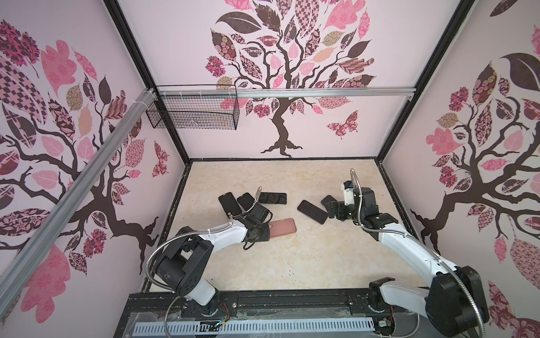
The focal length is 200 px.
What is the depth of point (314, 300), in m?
0.77
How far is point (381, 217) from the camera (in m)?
0.62
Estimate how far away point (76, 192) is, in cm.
54.6
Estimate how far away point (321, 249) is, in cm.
89.0
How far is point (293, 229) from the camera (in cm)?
94.7
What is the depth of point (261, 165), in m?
1.21
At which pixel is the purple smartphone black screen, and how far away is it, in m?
(314, 211), 1.006 m
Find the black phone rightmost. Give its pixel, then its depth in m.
(328, 199), 1.053 m
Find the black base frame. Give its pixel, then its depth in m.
(353, 303), 0.748 m
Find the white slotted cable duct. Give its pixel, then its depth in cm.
(137, 328), 71.0 cm
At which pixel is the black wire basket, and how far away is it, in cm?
(179, 106), 96.8 cm
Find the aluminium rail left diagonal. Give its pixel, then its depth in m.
(115, 144), 0.674 m
